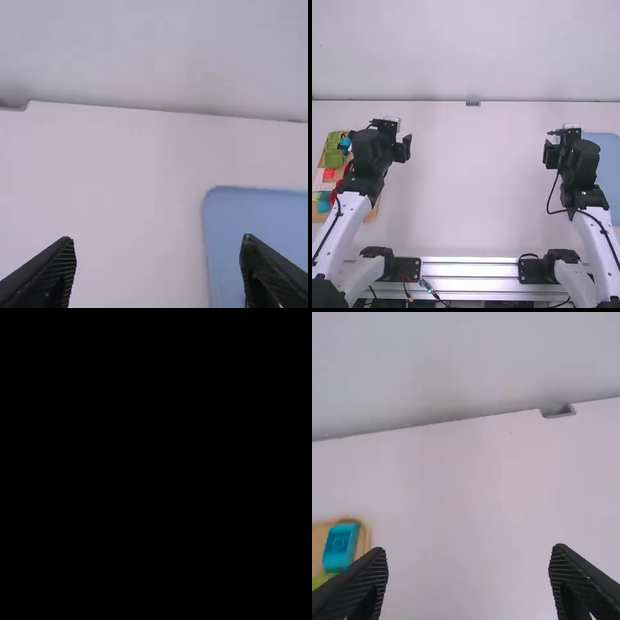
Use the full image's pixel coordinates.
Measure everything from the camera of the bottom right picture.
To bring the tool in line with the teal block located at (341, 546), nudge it left.
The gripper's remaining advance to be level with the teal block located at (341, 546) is 16.8 cm.
